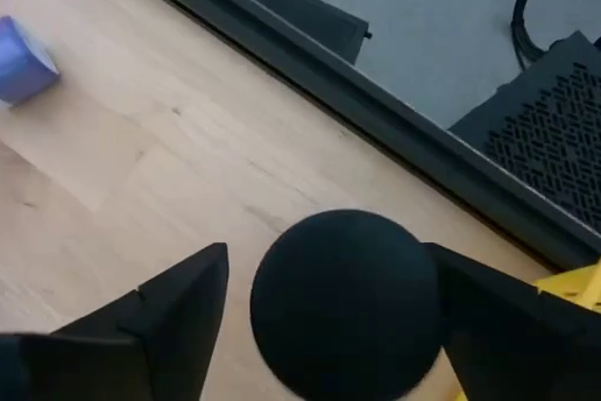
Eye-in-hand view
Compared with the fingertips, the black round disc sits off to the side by 0.1 in to the right.
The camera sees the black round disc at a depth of 3.2 in.
